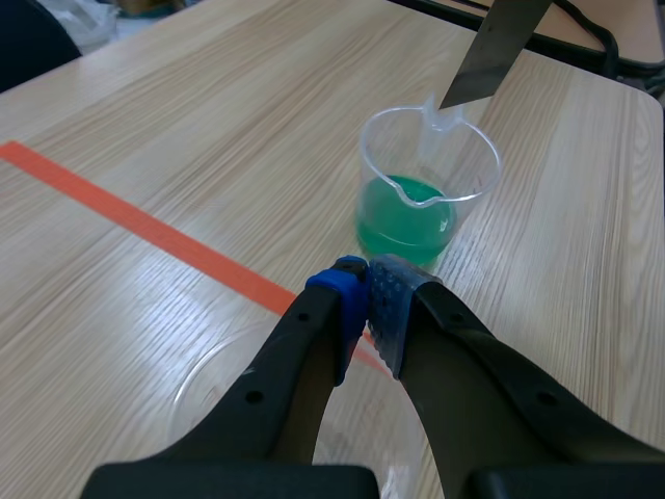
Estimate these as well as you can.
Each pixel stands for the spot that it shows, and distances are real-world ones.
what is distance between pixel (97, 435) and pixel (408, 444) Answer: Roughly 0.170 meters.
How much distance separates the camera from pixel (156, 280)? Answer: 0.276 meters or so.
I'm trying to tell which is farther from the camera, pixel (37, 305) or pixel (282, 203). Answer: It's pixel (282, 203).
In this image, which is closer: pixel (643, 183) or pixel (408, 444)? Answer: Pixel (408, 444), I think.
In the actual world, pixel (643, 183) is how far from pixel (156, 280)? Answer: Straight line: 0.466 meters.
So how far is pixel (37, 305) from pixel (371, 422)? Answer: Approximately 0.219 meters.
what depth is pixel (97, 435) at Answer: 0.215 meters or so.
